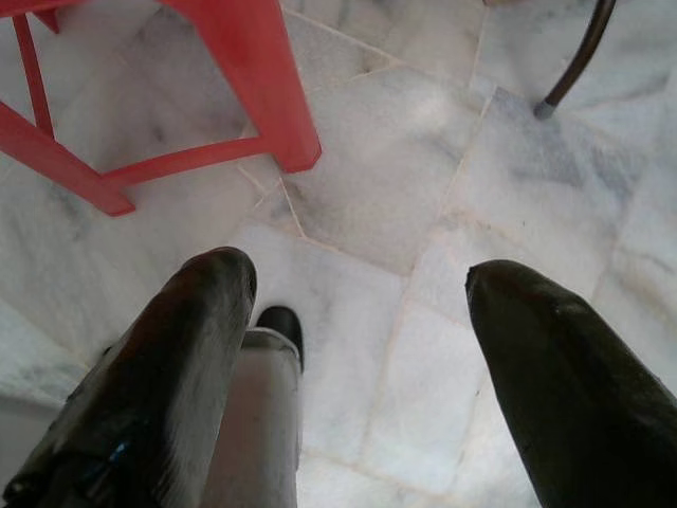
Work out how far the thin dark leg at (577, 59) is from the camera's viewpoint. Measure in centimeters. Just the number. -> 55.7
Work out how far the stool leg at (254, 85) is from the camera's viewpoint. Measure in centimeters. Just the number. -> 37.4
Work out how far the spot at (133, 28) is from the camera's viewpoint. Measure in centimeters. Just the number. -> 63.5
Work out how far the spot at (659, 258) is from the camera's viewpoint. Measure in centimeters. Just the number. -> 65.5
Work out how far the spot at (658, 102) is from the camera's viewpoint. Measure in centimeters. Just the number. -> 66.1
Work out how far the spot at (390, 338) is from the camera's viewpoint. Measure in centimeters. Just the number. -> 63.0
